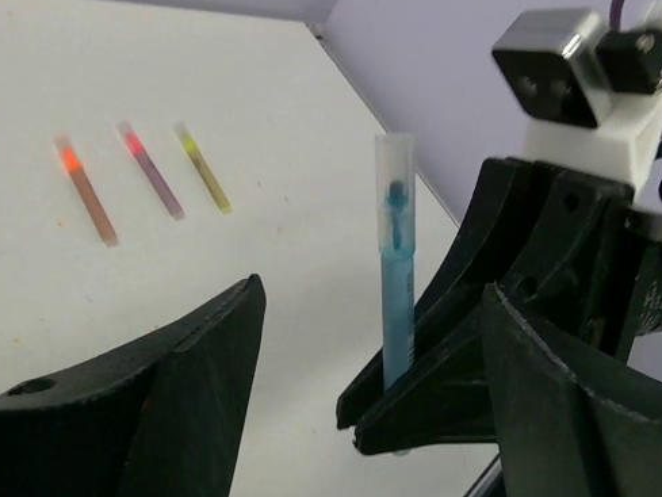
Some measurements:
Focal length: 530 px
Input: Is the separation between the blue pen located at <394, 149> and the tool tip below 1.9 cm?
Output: no
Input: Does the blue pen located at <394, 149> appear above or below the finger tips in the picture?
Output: above
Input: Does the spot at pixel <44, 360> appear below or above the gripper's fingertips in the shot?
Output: below
